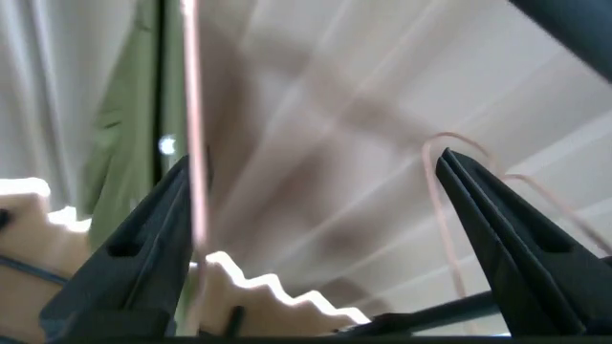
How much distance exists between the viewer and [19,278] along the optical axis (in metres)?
0.745

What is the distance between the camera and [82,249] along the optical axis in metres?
0.828

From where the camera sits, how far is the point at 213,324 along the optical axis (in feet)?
3.134

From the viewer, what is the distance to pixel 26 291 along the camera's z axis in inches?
29.23

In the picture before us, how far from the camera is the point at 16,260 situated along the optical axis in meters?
0.758

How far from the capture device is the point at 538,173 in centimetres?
48.7

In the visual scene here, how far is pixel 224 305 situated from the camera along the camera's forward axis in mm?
969
